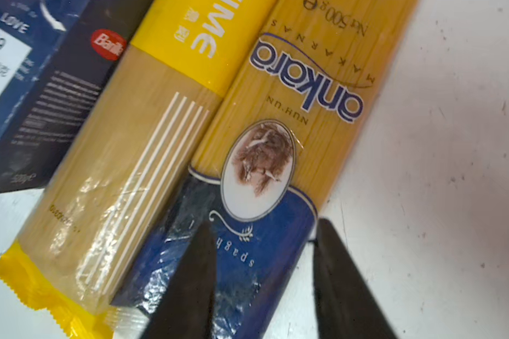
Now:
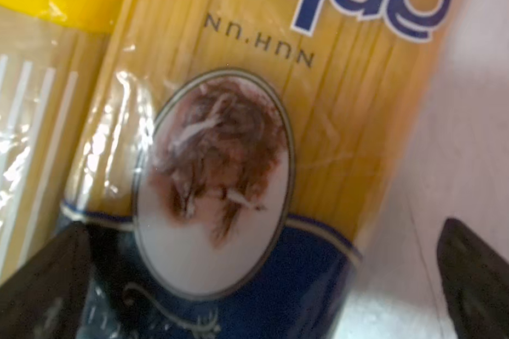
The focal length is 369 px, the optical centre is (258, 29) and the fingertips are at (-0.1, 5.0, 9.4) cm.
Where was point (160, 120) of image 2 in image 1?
[242, 136]
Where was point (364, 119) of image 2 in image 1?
[325, 149]
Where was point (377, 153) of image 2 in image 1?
[329, 165]
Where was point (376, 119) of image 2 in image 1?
[330, 150]
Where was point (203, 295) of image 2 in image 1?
[246, 219]
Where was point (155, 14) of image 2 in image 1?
[246, 92]
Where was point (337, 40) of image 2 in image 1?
[318, 116]
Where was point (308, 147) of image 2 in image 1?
[301, 157]
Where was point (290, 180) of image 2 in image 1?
[292, 170]
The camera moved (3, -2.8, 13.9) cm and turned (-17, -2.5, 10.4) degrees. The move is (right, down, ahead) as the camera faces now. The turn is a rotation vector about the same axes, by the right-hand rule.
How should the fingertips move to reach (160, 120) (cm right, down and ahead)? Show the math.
Same point in image 1: (242, 136)
Lens distortion: small
Corrected for the turn = (242, 136) rotated by (17, 2.5, -10.4) degrees = (268, 24)
Parallax in x = 268 - 160 = 108 px
Pixels from centre = 268 - 258 = 10 px
Depth = (focal length * move right - pixels from centre * move ahead) / parallax = (369 * 3 - 10 * 13.9) / 108 = (1107 - 139) / 108 = 968 / 108 = 9.0 cm
Right of the camera = (x - centre x) * depth / focal length = (160 - 258) * 9.0 / 369 = -2.4 cm
Down from the camera = (y - centre y) * depth / focal length = (120 - 29) * 9.0 / 369 = 2.2 cm
From the fingertips = (right, down, depth) - fingertips = (-2.4, 2.2, 9.0) - (-0.1, 5.0, 9.4) = (-2.3, -2.8, -0.4) cm
Between the fingers? no
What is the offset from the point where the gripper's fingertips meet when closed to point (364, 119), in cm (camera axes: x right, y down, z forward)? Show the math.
Same point in image 1: (325, 149)
Lens distortion: small, but non-square pixels can throw off triangulation
Estimated depth: about 8.9 cm
Right of the camera = (x - centre x) * depth / focal length = (364 - 258) * 8.9 / 369 = 2.6 cm
Down from the camera = (y - centre y) * depth / focal length = (119 - 29) * 8.9 / 369 = 2.2 cm
From the fingertips = (right, down, depth) - fingertips = (2.6, 2.2, 8.9) - (-0.1, 5.0, 9.4) = (2.7, -2.8, -0.5) cm
Between the fingers? no
